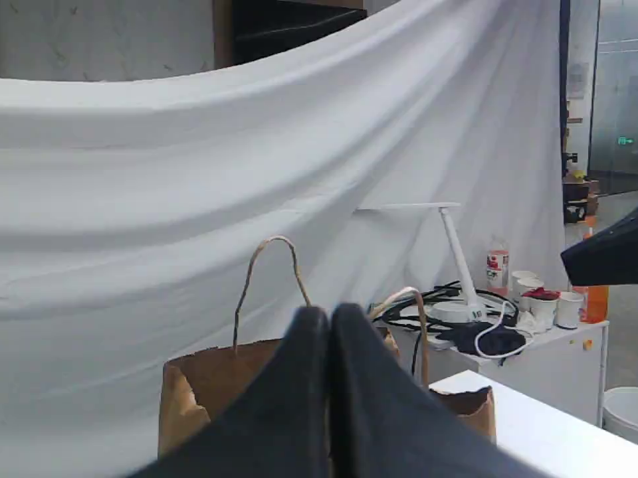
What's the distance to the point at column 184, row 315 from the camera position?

47.3in

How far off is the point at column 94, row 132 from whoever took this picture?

40.6in

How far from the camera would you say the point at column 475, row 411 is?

15.0in

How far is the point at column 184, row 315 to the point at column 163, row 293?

2.9in

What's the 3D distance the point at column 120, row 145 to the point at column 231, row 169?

8.3in

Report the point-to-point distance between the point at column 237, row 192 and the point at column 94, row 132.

11.2in

